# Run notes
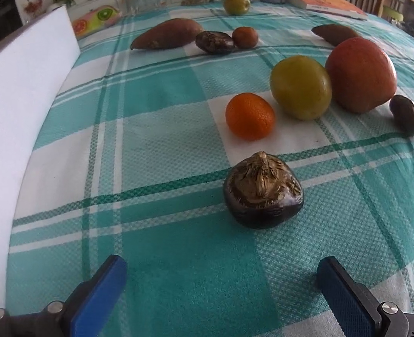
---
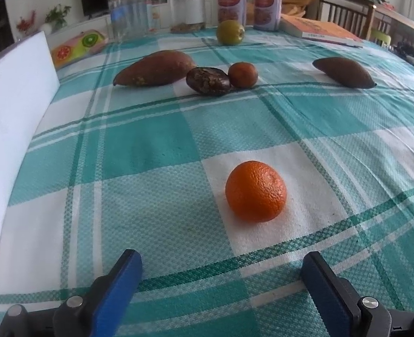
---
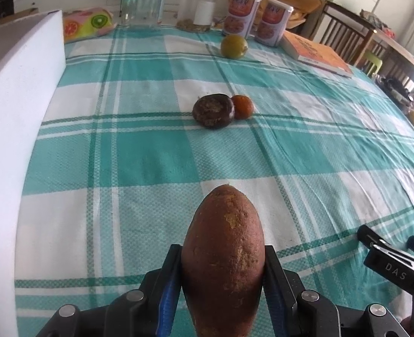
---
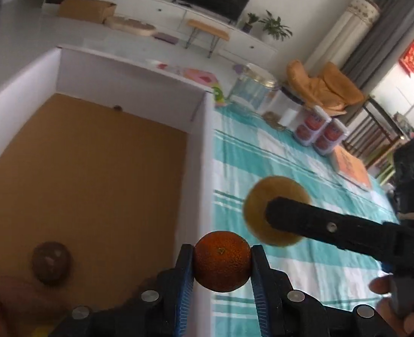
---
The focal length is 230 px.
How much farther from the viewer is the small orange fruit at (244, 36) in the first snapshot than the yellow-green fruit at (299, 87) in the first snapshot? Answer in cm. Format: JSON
{"value_cm": 9.6}
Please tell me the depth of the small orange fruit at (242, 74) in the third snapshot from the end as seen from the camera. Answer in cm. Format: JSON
{"value_cm": 22.7}
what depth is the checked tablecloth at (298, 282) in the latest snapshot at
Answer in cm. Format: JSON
{"value_cm": 32.6}
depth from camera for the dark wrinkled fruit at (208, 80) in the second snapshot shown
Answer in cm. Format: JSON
{"value_cm": 21.2}
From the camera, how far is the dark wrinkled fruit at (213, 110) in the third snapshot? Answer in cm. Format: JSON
{"value_cm": 25.1}
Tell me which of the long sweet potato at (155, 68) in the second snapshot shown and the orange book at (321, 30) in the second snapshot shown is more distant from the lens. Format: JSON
{"value": "orange book"}
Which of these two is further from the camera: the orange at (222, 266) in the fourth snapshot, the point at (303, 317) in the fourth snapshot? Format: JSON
{"value": "orange at (222, 266) in the fourth snapshot"}
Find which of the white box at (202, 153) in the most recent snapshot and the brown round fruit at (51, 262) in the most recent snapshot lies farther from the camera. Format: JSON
{"value": "white box"}
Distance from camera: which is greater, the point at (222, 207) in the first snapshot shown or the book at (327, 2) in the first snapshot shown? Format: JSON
{"value": "book at (327, 2) in the first snapshot shown"}
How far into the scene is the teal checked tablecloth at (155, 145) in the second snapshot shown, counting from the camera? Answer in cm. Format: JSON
{"value_cm": 17.8}
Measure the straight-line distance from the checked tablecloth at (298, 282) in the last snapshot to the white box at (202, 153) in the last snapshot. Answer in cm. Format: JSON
{"value_cm": 25.7}
